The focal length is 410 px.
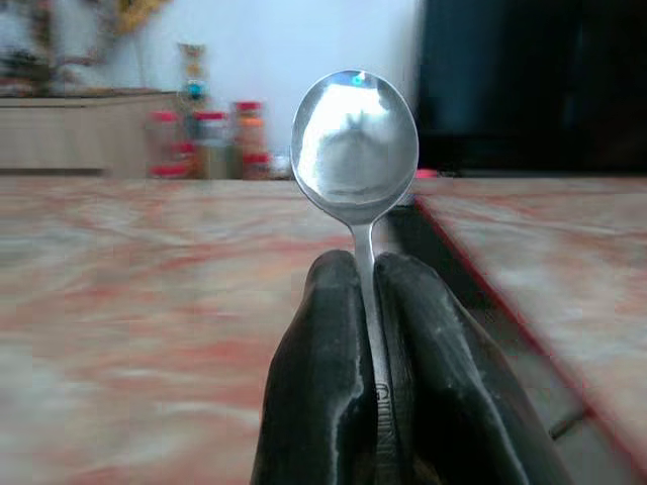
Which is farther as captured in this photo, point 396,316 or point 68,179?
point 68,179

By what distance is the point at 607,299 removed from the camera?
0.347 metres

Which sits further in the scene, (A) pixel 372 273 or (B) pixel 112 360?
(B) pixel 112 360

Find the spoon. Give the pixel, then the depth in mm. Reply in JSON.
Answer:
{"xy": [354, 138], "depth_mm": 126}

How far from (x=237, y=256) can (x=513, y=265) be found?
287mm

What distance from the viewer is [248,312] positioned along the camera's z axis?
0.335 metres

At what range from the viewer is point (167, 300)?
1.164 feet

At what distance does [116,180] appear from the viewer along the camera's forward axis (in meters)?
0.844

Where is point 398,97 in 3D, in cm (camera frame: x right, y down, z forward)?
(2.4, -4.5, 12.8)

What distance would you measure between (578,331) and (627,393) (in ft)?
0.208

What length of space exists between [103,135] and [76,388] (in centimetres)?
93.4

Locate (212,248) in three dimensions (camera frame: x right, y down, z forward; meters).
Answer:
(-0.124, 0.011, 0.458)

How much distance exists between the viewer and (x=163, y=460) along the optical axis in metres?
0.210

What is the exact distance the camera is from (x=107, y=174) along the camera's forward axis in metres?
1.049

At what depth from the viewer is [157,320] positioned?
32.7cm

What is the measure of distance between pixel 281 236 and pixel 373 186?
37.0cm

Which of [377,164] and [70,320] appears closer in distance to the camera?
[377,164]

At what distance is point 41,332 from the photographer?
1.035ft
